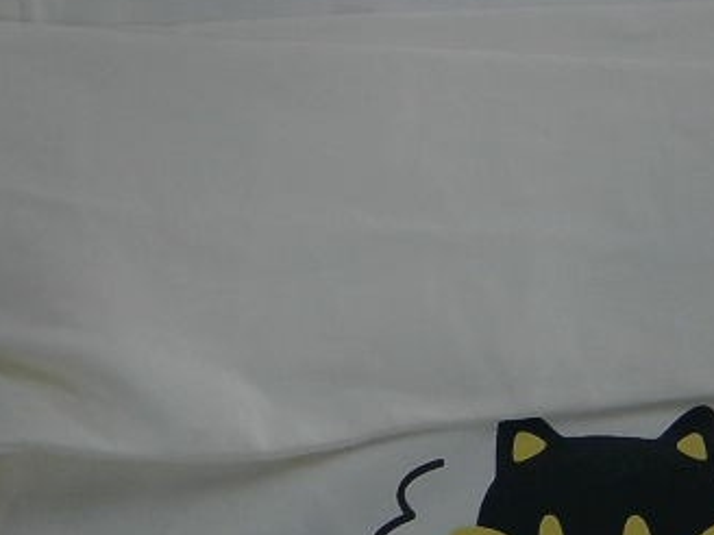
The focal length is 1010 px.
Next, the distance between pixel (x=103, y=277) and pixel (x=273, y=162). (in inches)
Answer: 2.8 in
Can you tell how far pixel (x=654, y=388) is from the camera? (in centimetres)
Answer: 36.3 cm
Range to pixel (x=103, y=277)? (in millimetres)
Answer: 331 mm
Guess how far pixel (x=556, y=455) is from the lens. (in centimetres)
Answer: 34.8 cm
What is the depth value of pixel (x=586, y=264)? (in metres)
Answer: 0.368 m
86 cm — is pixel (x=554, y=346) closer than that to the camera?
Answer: yes
